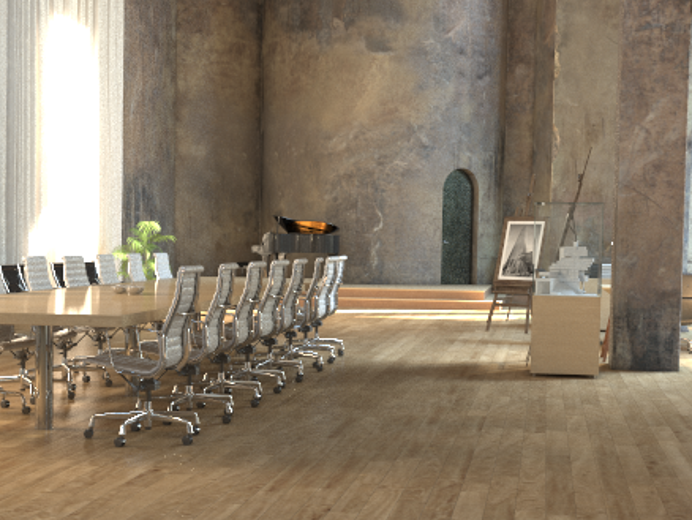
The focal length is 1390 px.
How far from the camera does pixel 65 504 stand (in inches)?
237

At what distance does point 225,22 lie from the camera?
28216 mm

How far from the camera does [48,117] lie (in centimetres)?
2007

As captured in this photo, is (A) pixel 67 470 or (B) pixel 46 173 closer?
(A) pixel 67 470

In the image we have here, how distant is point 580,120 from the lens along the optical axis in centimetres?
2002

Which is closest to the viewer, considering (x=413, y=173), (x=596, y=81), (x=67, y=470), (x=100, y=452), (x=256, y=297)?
(x=67, y=470)

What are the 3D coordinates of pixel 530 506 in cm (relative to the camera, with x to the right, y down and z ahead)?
(83, 111, 623)

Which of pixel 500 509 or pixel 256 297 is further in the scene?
pixel 256 297

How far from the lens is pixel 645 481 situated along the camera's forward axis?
6969mm

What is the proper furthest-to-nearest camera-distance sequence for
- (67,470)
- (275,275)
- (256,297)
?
(275,275)
(256,297)
(67,470)

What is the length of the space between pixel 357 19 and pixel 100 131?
6618 mm

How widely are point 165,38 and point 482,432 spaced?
19506mm

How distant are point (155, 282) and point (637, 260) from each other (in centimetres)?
453

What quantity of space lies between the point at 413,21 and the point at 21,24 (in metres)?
9.82

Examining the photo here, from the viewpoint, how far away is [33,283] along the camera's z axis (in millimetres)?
10749

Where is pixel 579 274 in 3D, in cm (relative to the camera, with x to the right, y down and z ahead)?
(399, 26, 2400)

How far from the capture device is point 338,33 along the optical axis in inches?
1067

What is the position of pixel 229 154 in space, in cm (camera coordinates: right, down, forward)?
(-237, -214, 2835)

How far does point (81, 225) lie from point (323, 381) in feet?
35.5

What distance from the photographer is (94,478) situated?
6.73 metres

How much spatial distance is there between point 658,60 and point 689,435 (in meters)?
5.30

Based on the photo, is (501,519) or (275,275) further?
(275,275)

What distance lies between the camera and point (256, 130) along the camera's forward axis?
28989 mm
